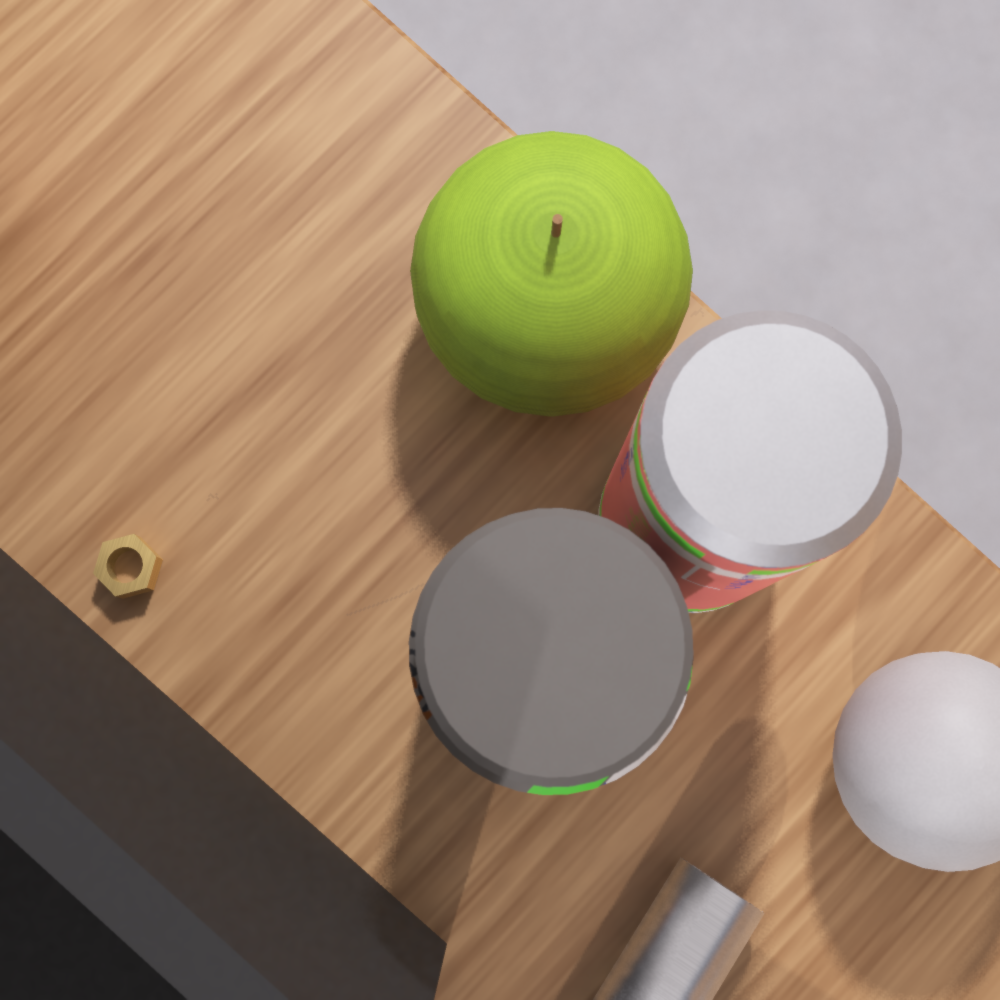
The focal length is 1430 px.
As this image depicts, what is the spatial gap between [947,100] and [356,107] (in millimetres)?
939

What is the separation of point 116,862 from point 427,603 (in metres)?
0.081

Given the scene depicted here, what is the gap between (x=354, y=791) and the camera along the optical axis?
1.332ft

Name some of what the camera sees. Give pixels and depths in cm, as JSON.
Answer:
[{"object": "nut", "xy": [112, 555], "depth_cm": 41.0}, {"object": "jar", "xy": [551, 651], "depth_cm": 28.6}]

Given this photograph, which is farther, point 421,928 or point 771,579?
point 421,928

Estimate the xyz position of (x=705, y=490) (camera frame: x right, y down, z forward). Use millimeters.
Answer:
(41, -2, 283)

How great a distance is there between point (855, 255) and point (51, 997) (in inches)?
38.97

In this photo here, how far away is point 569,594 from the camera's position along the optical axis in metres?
0.288

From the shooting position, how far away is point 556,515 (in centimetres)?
29.0

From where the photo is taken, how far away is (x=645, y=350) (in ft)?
1.222

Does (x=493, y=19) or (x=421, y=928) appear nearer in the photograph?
(x=421, y=928)

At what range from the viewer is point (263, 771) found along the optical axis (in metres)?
0.407

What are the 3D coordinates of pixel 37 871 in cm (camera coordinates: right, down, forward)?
(-12.9, 10.4, 40.0)

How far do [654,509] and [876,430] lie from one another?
0.047 metres

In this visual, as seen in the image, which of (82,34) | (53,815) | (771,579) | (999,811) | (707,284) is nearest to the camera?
(53,815)

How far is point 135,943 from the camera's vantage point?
0.236 metres

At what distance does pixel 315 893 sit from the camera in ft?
1.064

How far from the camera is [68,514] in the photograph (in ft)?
1.371
